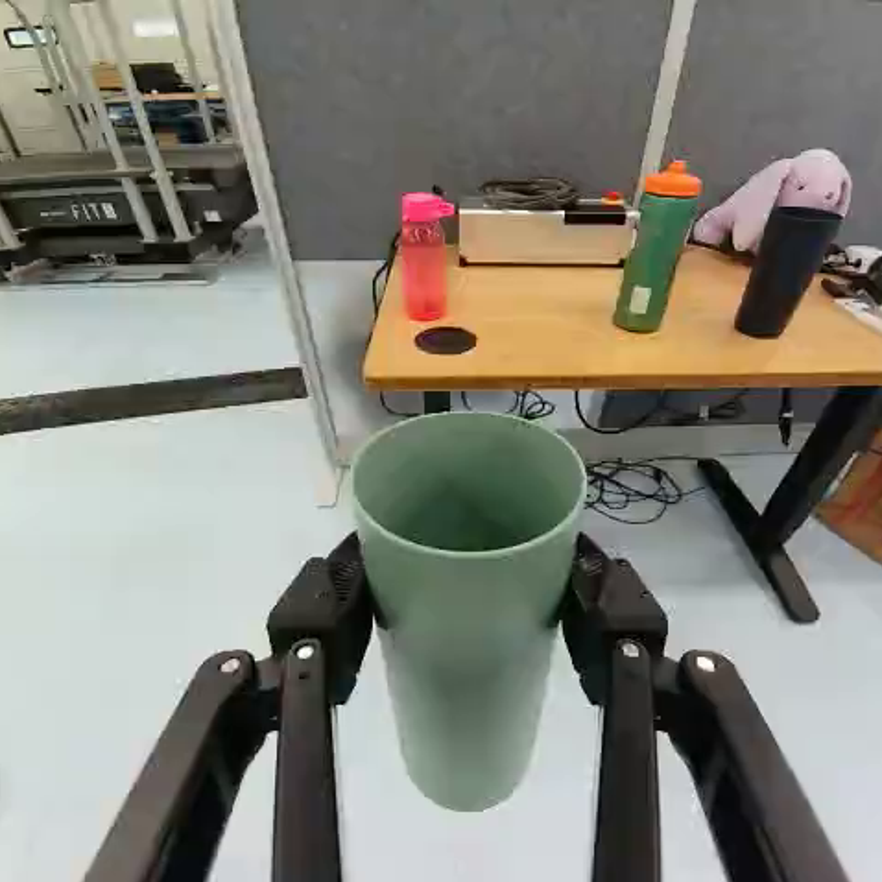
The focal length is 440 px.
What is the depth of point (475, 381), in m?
0.57
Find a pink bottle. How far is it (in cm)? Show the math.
Location: (423, 211)
Opposite edges: (400, 254), (444, 258)
Size in the image = √((444 - 400)² + (258 - 254)²) = 44 px
Real size ≈ 6.3 cm
Depth = focal length · real size / size in the image = 440 · 6.3 / 44 = 63.0 cm
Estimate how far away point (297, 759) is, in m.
0.09
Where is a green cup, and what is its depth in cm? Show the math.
Location: (467, 497)
Opposite edges: (468, 414), (468, 810)
Size in the image = 810 - 414 = 396 px
Real size ≈ 16.6 cm
Depth = focal length · real size / size in the image = 440 · 16.6 / 396 = 18.4 cm
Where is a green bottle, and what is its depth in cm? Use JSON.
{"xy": [672, 189], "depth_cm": 54.2}
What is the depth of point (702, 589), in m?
1.11
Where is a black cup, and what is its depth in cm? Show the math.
Location: (796, 238)
Opposite edges: (755, 262), (810, 280)
Size in the image = √((810 - 755)² + (280 - 262)²) = 58 px
Real size ≈ 7.4 cm
Depth = focal length · real size / size in the image = 440 · 7.4 / 58 = 56.1 cm
